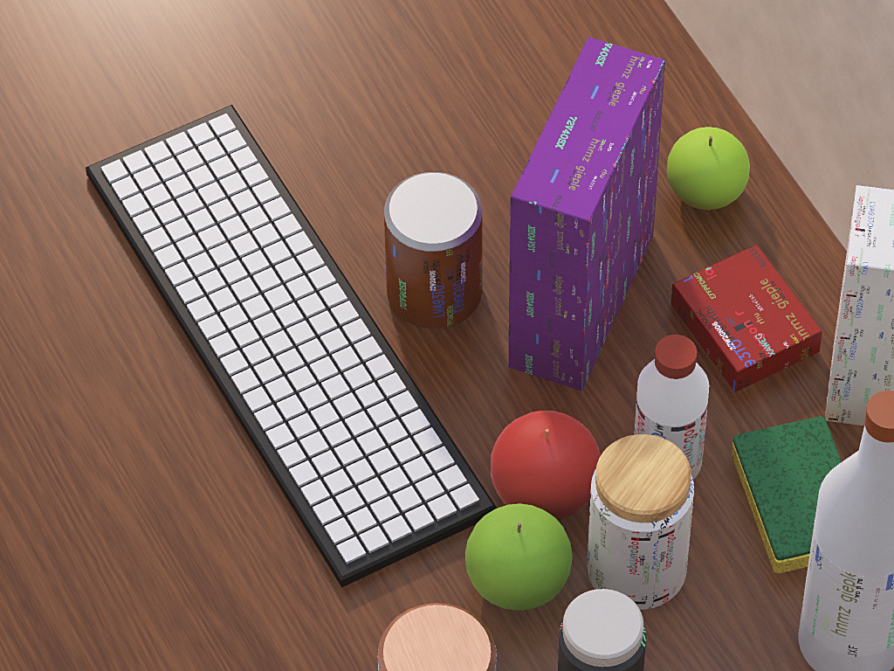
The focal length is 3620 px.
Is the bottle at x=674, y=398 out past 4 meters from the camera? Nope.
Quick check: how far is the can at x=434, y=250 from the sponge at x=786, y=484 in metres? Around 0.31 meters.
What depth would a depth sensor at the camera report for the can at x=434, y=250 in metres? Around 2.70 meters.
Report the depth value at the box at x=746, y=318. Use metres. Around 2.75 meters.
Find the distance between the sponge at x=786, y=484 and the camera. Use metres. Around 2.67 meters.
